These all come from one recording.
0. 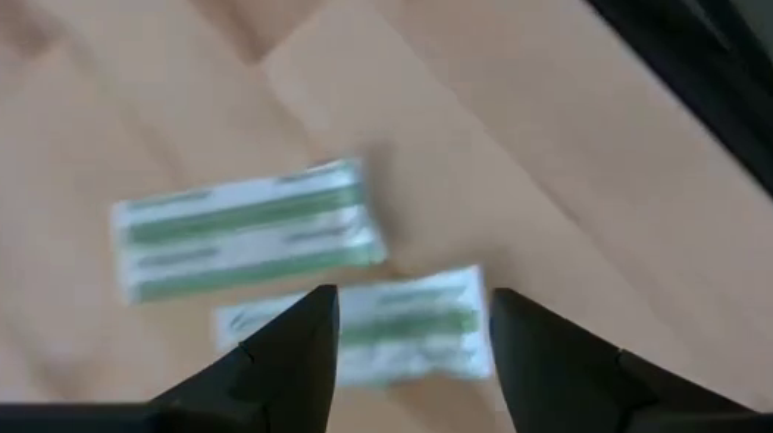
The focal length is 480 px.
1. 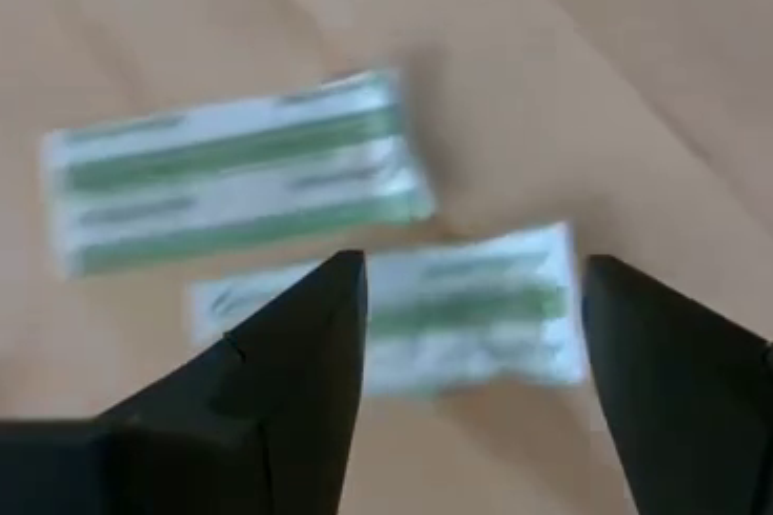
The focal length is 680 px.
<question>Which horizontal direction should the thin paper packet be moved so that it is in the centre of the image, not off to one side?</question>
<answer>Right.</answer>
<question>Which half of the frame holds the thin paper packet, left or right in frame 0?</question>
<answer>Left.</answer>
